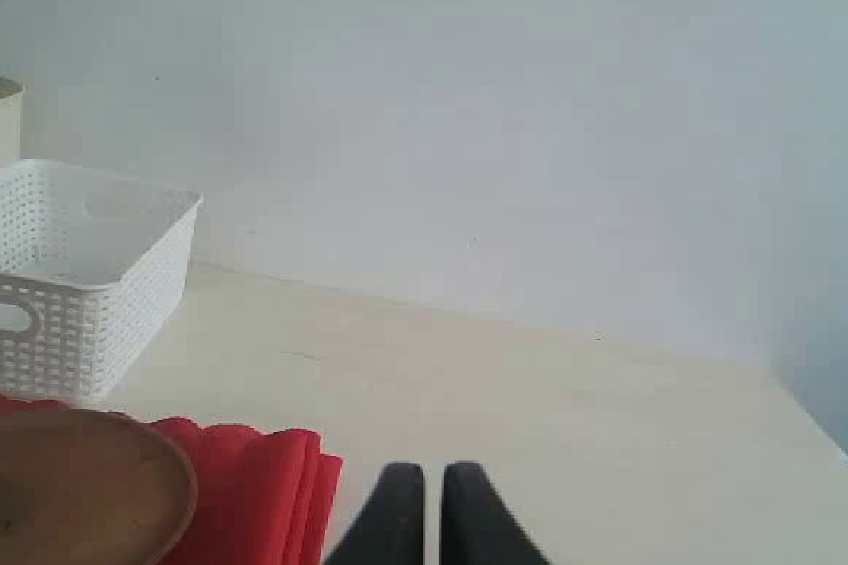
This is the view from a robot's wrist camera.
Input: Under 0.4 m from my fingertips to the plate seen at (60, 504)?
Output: Yes.
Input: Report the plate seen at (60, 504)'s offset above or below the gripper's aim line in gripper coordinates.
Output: Down by 0.146 m.
